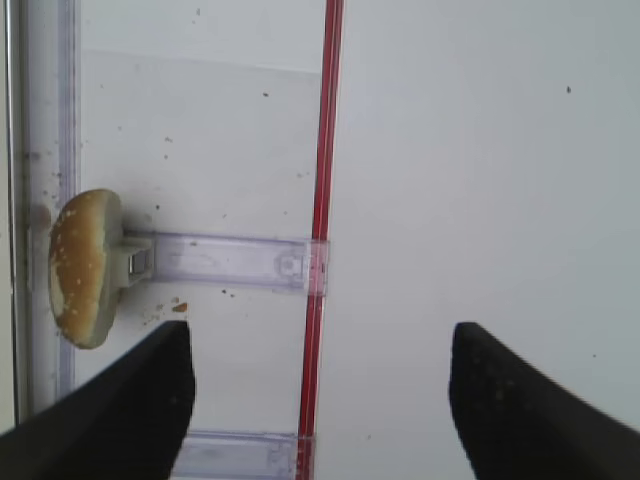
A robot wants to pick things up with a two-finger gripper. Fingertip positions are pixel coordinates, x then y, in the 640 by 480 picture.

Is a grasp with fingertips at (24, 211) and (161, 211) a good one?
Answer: Yes

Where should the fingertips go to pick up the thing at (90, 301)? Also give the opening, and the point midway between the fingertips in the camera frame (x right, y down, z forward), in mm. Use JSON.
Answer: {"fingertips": [[20, 278], [169, 245]], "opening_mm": 83, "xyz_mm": [-125, 20, 270]}

